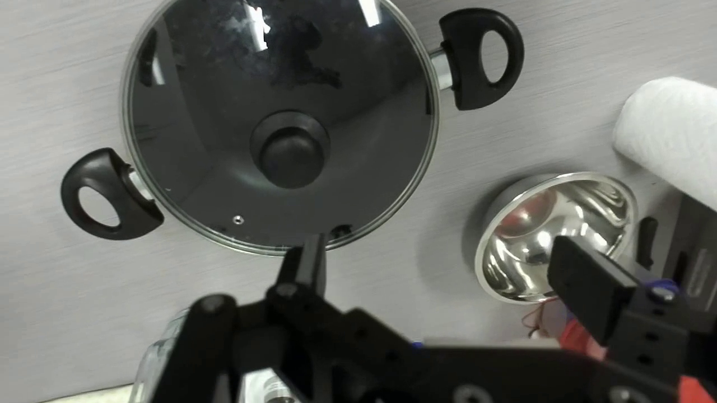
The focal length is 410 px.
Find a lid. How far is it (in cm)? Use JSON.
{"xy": [364, 168], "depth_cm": 36.7}
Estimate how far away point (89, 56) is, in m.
0.372
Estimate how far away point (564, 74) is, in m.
0.458
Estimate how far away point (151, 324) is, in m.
0.564
